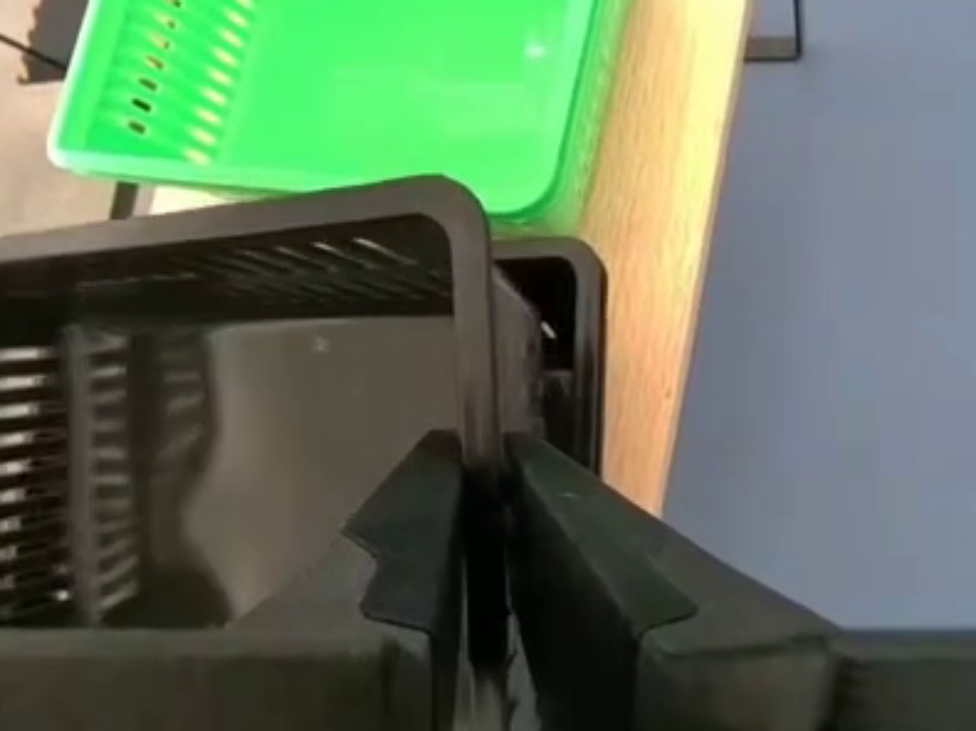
1. Find the left/right offset of the green basket at (349, 33) relative to the tips of the gripper.
a) 3 cm left
b) 3 cm right
a
2. Left or right of the claw is the black basket at (75, 388)?
a) left
b) right
a
3. If the hand keeps moving straight where it points, how far until the fingertips are level with the green basket at (349, 33)?
a) 19 cm
b) 12 cm
a
4. How far forward along the approach axis does the black basket at (75, 388) sit relative to the gripper's fingertips?
a) 12 cm
b) 17 cm
c) 8 cm
d) 6 cm
c
